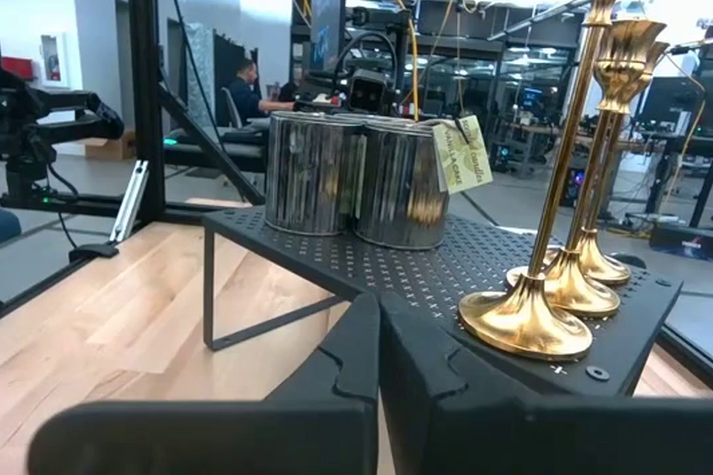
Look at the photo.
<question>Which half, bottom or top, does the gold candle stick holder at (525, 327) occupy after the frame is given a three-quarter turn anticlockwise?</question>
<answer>bottom</answer>
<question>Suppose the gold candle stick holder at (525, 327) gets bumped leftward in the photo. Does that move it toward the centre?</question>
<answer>yes</answer>
